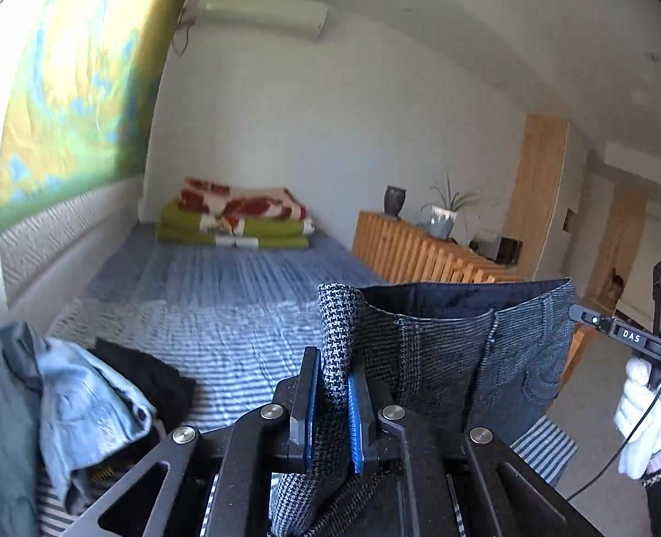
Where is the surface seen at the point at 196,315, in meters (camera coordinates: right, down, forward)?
(-0.429, 0.149, 0.834)

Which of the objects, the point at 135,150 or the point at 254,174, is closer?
the point at 135,150

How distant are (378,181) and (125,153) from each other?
187.9 centimetres

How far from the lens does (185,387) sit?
0.524 m

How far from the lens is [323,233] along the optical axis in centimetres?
223.2

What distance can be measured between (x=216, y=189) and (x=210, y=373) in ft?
4.432

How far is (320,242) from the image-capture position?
1956mm

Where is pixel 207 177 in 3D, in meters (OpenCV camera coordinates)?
(-0.850, -0.636, 1.776)

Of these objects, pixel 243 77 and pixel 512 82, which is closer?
pixel 243 77

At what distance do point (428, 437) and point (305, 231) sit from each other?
5.357ft

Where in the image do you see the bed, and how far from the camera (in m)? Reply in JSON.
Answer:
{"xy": [219, 298], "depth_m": 0.972}

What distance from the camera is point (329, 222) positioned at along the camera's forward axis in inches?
88.30

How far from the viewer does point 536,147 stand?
2800 millimetres

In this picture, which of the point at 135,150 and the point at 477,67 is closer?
the point at 135,150

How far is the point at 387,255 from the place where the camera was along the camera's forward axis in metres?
1.478

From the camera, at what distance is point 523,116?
2751mm

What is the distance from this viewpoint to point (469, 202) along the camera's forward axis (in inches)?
110.81

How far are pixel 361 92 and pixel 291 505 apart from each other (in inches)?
95.45
